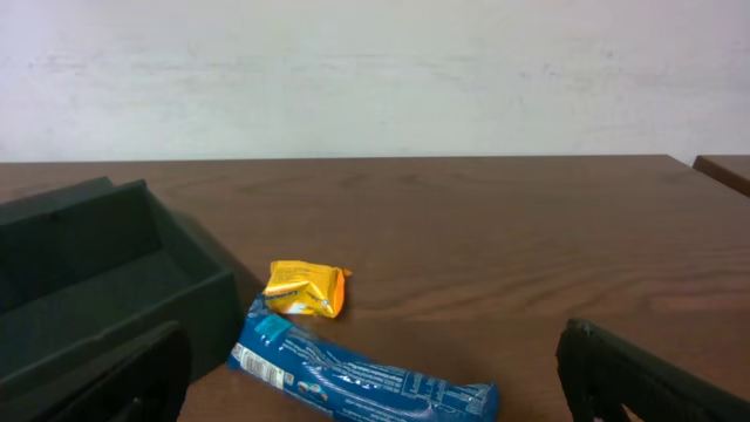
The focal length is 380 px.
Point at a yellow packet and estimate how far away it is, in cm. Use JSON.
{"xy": [302, 292], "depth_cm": 30.8}
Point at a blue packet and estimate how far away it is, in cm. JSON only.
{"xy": [358, 390], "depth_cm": 22.2}
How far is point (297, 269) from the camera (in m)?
0.323
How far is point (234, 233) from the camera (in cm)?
42.6
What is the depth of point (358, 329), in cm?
30.8
